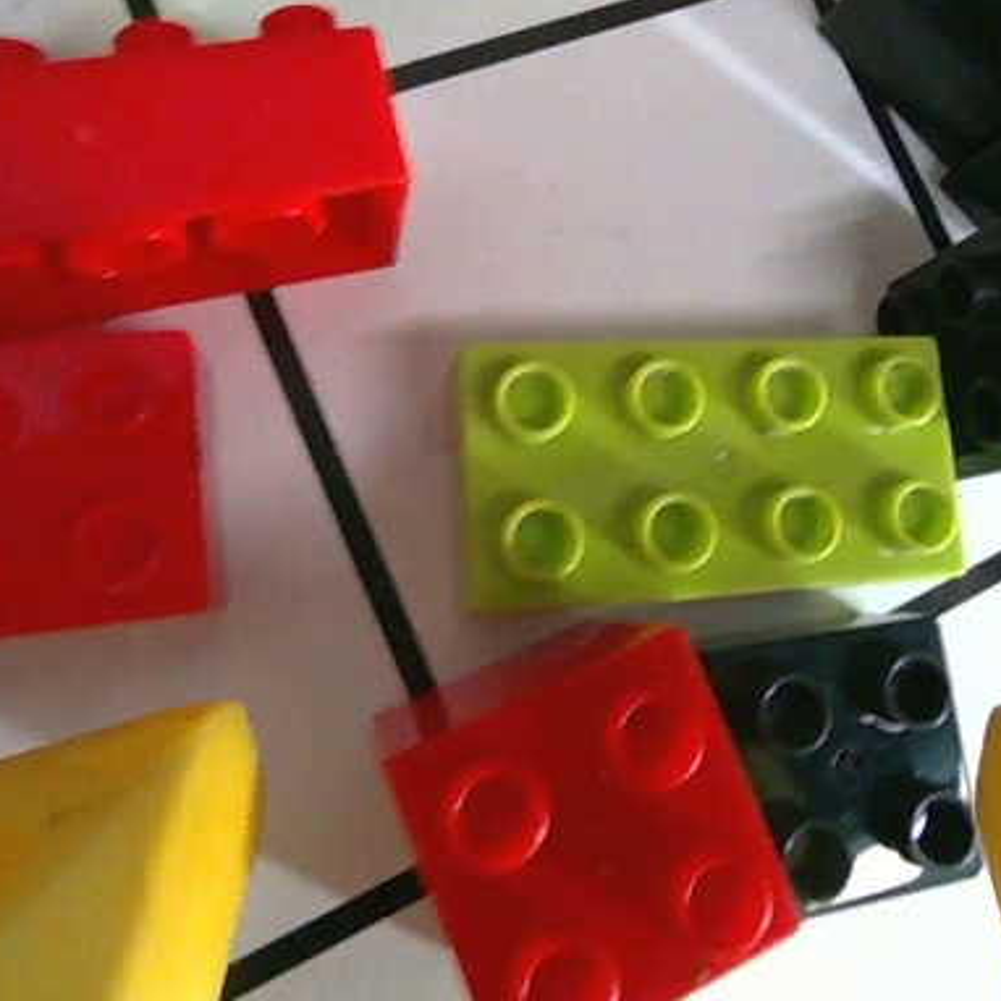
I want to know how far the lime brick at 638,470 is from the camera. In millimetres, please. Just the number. 124
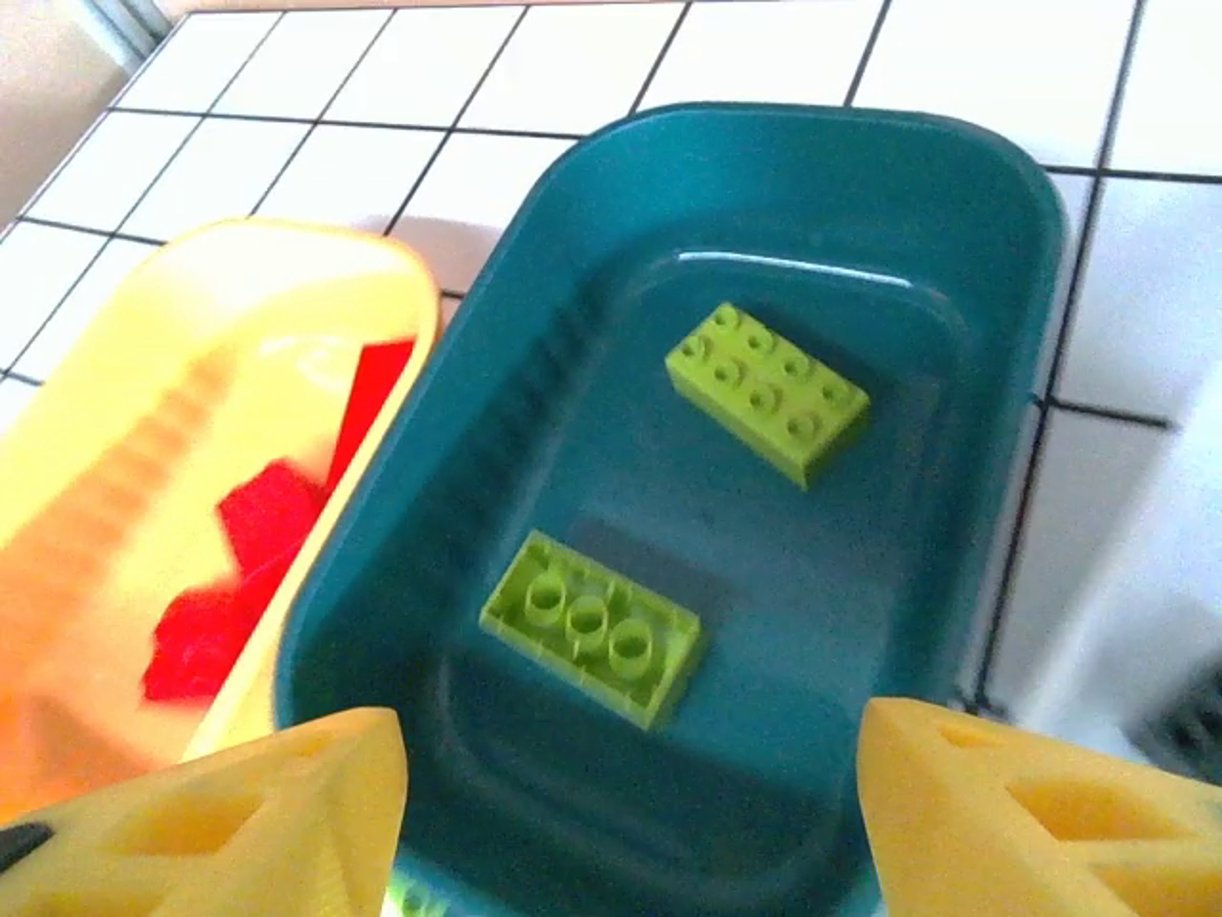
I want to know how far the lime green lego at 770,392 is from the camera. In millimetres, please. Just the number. 243
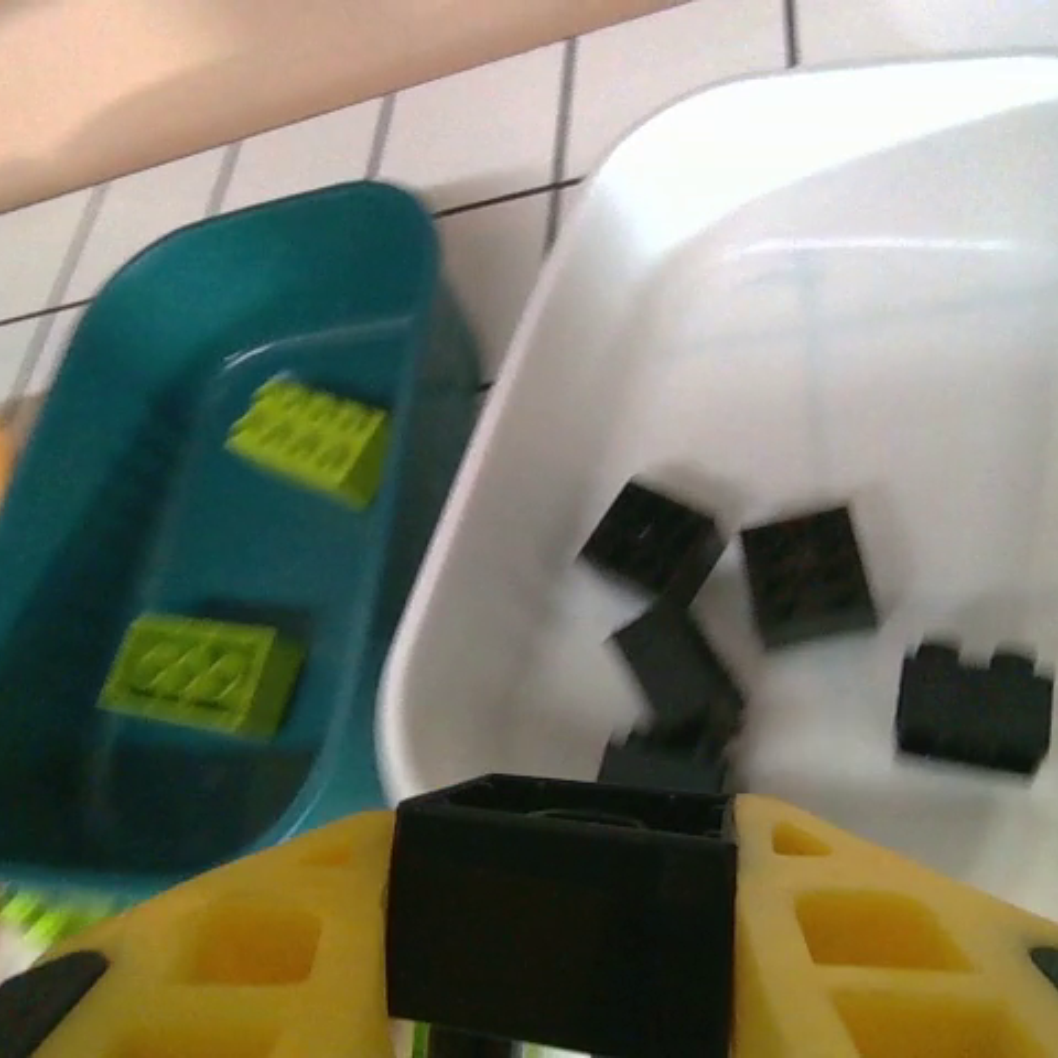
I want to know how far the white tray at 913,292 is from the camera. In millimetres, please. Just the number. 281
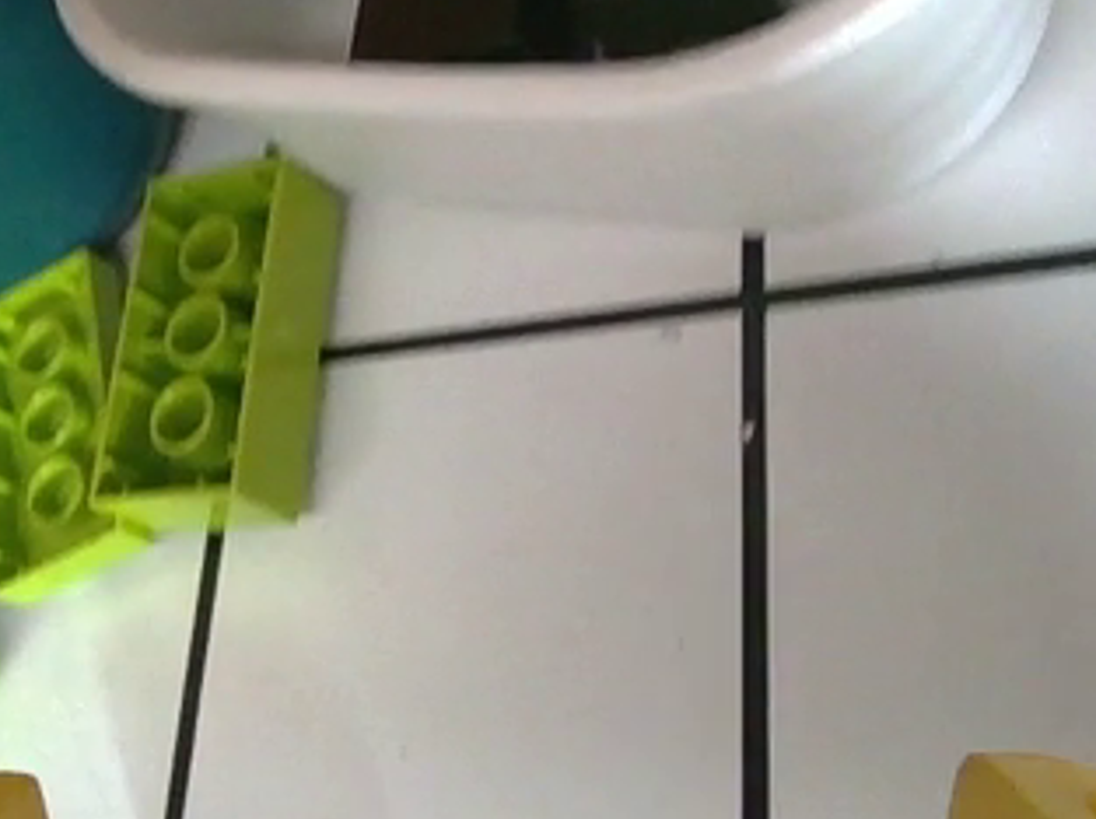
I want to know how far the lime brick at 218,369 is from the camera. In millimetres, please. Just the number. 243
